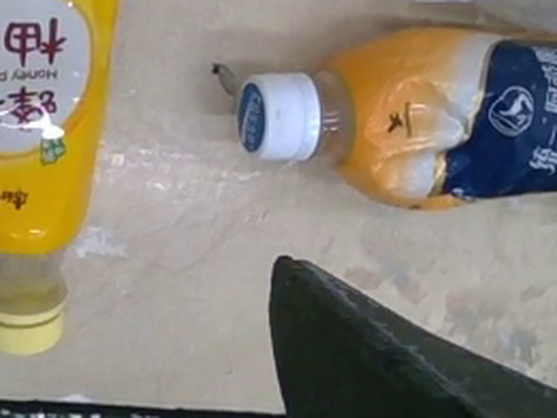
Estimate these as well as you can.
(1) Out of the surface at (13, 280) and the surface at (462, 233), which one is the farther away? Reply in plain English.
Solution: I think the surface at (462, 233).
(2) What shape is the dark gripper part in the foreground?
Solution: It is a wedge that tapers to a blunt point.
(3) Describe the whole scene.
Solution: Two bottles rest on a worn, pale beige surface: a yellow one with a pale yellow cap at the left, and an orange one with a white cap and a dark blue label lying on its side at the upper right. A dark, pointed gripper finger reaches in from the lower right. A dark strip runs along the bottom edge at the left.
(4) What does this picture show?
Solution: It shows two colourful bottles on a scuffed beige surface, with a dark gripper finger in the foreground.
